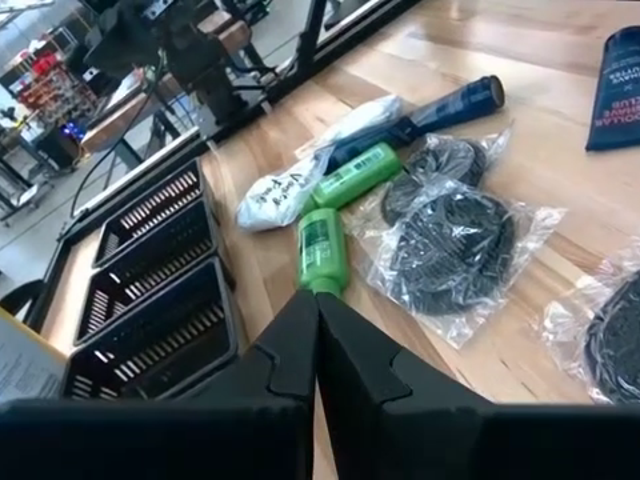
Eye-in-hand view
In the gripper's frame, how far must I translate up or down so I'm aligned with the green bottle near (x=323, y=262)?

down 6.6cm

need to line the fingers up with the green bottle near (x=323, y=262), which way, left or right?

right

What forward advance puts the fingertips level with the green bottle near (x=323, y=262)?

19.9cm

